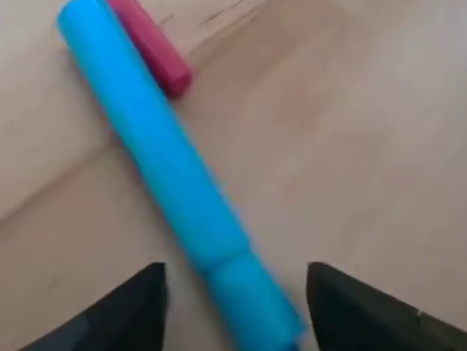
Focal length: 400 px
The arm's lateral step to align the jaws with the pink marker located at <168, 68> is 0.8 inches left.
The straight-line distance between the gripper tips and the blue marker located at <264, 323> is 0.6 inches.
On the wrist cam picture, the pink marker located at <168, 68> is away from where the fingers aim, vertically, by 2.2 inches up.
